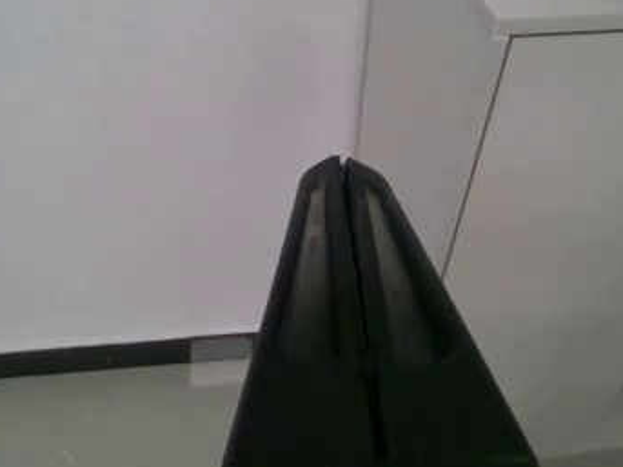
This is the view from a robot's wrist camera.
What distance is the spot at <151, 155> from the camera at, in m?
The spot at <151, 155> lies at roughly 0.604 meters from the camera.
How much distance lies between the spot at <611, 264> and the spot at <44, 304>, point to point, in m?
The straight-line distance between the spot at <611, 264> and the spot at <44, 304> is 0.652 meters.
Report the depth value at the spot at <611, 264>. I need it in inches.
Along the camera's viewing axis, the spot at <611, 264> is 16.3 inches out.
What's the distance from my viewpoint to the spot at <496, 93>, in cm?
The z-distance from the camera to the spot at <496, 93> is 28.6 centimeters.
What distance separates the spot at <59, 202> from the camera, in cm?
The camera sees the spot at <59, 202> at a depth of 63.6 centimeters.
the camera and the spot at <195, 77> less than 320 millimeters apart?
no
